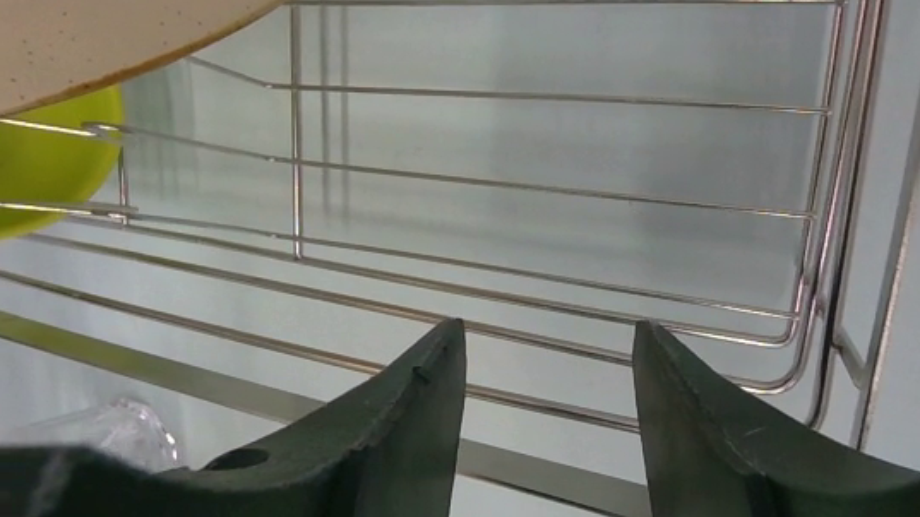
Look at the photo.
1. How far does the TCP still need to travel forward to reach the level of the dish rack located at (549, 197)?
4 inches
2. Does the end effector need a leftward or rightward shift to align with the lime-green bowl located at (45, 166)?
left
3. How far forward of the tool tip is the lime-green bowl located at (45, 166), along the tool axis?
5 inches
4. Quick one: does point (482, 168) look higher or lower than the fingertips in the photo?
higher
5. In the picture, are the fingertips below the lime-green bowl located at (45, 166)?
yes
